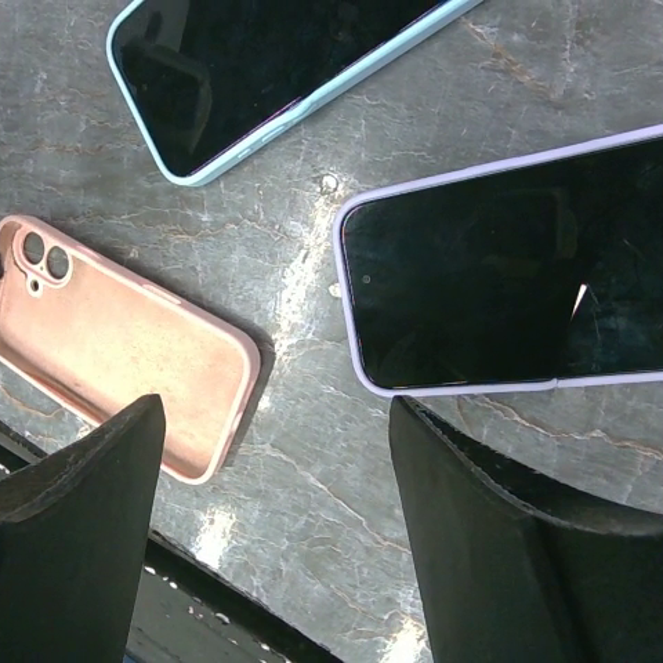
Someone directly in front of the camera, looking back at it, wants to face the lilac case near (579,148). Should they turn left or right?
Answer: left
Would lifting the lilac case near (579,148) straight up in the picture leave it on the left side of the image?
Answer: no
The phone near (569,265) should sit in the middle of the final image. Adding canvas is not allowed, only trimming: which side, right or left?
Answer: left
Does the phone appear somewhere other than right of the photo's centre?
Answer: no
